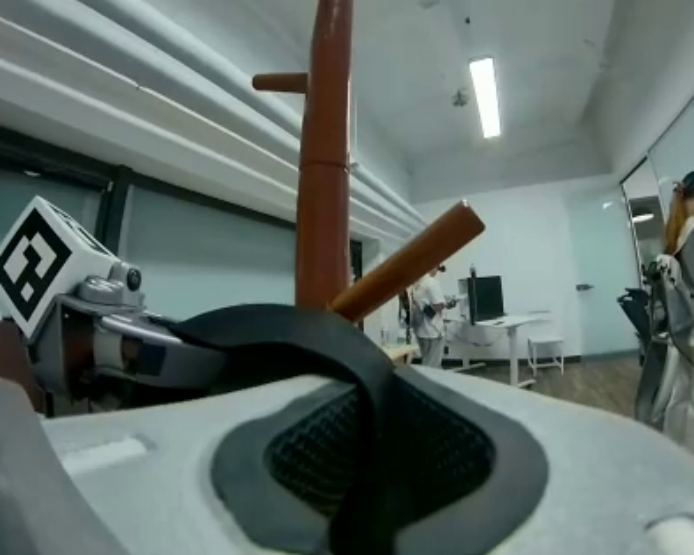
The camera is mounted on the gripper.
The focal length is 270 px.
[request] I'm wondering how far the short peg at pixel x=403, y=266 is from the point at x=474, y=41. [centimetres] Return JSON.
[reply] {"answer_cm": 304.5}
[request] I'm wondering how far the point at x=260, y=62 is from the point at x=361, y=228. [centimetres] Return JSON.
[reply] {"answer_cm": 186.3}
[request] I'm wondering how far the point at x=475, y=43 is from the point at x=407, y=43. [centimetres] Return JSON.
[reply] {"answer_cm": 71.1}
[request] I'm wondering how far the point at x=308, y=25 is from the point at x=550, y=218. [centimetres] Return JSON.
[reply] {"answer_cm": 374.3}
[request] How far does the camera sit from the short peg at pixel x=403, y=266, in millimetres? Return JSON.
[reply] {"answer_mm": 120}
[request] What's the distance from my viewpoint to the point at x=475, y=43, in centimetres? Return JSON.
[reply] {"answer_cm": 180.8}
